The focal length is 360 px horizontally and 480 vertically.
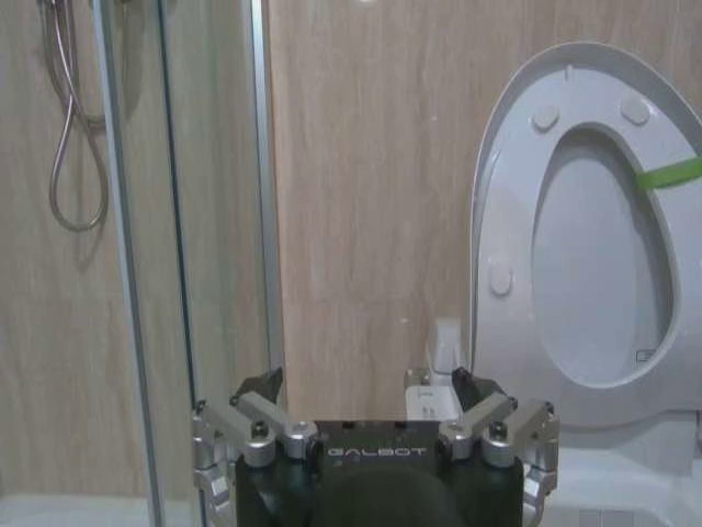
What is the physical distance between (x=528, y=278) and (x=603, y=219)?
181mm

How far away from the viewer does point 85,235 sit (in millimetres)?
936

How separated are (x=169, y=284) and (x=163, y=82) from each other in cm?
20.9

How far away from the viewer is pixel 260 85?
0.827m

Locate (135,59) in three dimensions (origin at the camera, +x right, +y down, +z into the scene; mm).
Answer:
(-284, -203, 463)

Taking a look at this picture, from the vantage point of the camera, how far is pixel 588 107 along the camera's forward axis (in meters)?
0.564

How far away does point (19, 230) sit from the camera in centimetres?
95.3

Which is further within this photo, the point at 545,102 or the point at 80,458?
the point at 80,458

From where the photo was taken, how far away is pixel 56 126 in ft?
2.967

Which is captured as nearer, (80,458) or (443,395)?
(443,395)

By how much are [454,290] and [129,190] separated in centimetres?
68.9

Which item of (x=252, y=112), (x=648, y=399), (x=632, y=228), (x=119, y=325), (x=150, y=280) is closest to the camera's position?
(x=150, y=280)

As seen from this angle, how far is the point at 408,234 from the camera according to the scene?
2.834ft

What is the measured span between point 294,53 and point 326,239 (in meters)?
0.344

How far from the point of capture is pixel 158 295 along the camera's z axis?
0.441m

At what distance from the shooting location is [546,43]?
2.633 feet

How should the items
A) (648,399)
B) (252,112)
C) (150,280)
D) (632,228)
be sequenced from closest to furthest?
(150,280) < (648,399) < (632,228) < (252,112)

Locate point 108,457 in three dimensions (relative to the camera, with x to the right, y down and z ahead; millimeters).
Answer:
(-697, 404, 1006)

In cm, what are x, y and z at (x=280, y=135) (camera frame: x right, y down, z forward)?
(-18.0, -24.2, 87.4)

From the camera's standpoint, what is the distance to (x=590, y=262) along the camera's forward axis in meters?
0.583

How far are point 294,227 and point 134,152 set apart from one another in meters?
0.457

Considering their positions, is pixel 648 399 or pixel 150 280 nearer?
pixel 150 280

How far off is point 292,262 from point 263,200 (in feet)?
0.441
